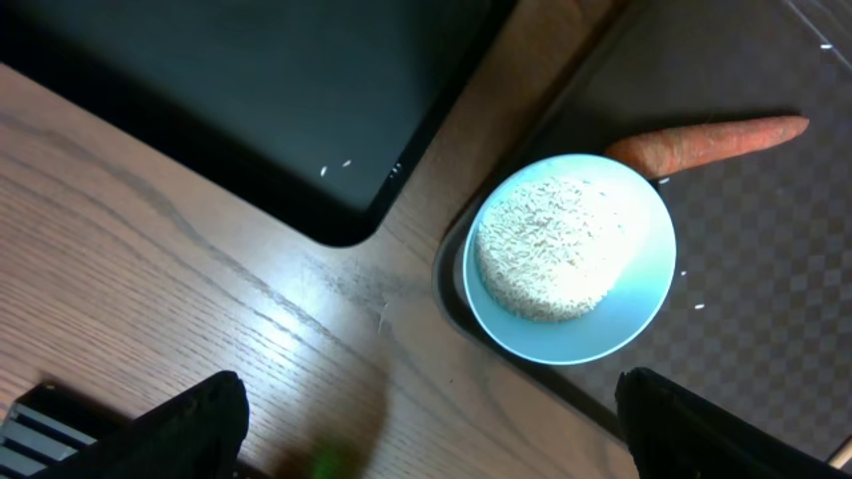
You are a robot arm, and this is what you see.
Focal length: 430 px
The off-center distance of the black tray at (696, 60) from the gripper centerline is 16.5 cm right.
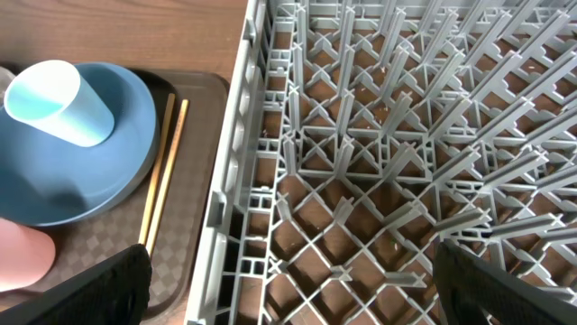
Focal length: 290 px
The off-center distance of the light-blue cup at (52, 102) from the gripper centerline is 26.9 cm left.
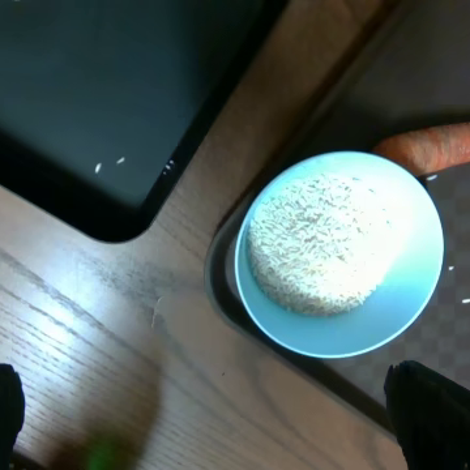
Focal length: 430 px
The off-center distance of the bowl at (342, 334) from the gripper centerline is 8.8 cm right.
